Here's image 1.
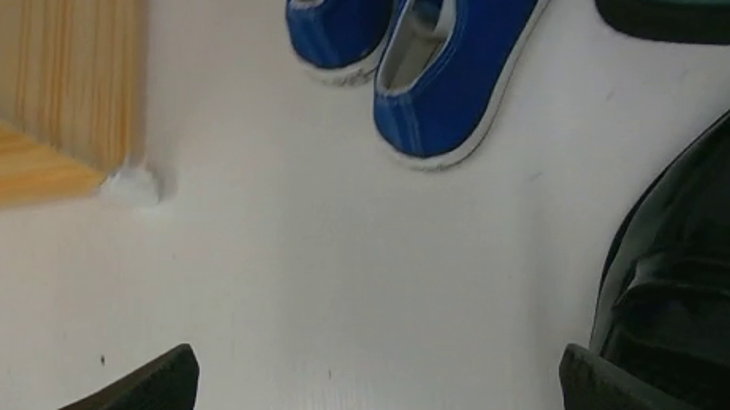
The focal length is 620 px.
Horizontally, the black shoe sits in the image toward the right.
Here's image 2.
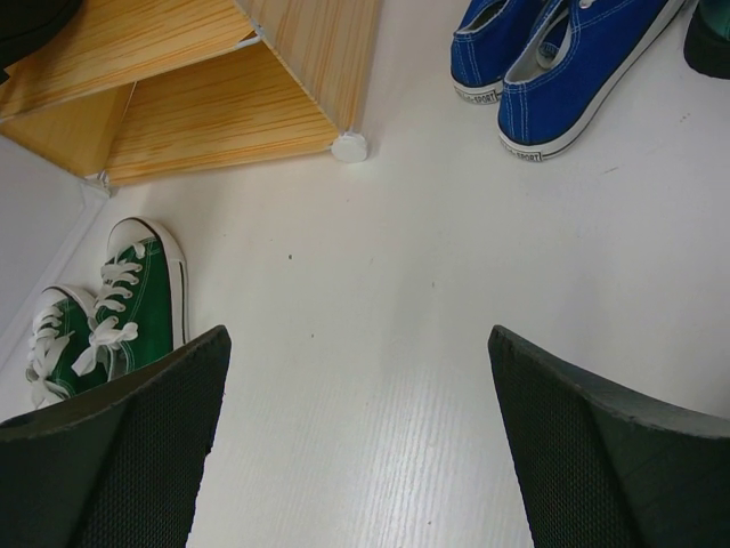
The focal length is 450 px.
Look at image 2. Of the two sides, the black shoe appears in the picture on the left.
